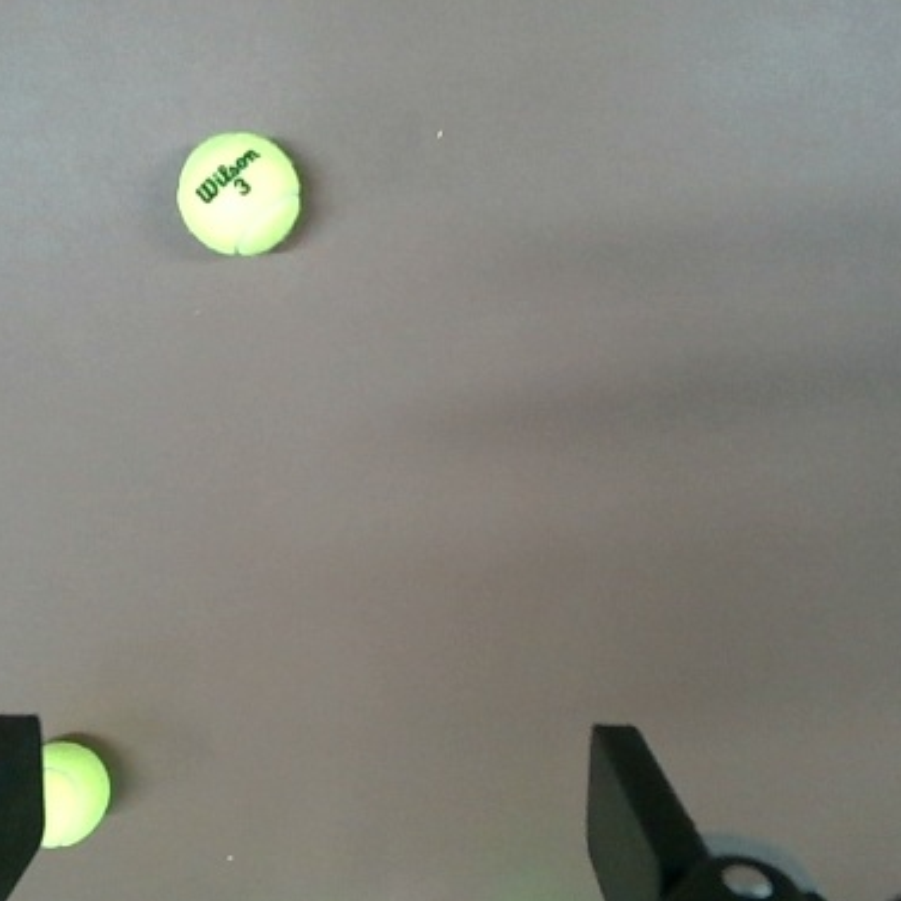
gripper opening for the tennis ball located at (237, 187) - 2.6 inches
